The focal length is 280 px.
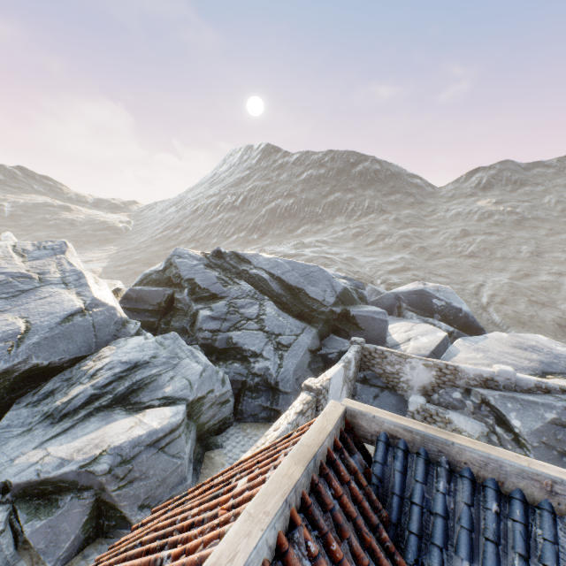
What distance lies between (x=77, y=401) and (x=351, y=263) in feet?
145

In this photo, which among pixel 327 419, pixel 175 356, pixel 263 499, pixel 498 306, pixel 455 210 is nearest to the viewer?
pixel 263 499

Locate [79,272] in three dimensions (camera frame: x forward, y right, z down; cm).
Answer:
(1422, -1024, -51)

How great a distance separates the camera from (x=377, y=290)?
87.0ft

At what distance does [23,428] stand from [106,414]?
240 cm

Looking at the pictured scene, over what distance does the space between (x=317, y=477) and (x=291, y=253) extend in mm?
45884

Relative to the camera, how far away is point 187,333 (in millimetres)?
15719

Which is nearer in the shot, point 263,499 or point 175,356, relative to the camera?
point 263,499

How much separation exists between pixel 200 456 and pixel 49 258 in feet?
41.7

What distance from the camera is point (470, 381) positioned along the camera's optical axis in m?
12.9

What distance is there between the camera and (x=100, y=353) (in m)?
11.7

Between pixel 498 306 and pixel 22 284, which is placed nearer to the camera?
pixel 22 284

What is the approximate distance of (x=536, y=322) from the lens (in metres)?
32.7

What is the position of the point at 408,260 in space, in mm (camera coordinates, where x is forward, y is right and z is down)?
(49594, 21930, -3952)

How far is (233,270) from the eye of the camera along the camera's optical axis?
61.5 feet

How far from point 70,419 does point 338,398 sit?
9.50 metres

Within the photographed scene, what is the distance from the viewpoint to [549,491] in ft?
7.72

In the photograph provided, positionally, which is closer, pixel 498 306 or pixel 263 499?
pixel 263 499

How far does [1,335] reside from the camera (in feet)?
32.6

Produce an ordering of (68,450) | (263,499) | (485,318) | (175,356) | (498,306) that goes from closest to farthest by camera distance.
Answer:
(263,499), (68,450), (175,356), (485,318), (498,306)

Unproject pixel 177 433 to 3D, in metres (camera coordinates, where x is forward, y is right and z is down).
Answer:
(8.59, -3.21, 4.58)

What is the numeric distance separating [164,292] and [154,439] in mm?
10244

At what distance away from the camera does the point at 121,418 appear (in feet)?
29.2
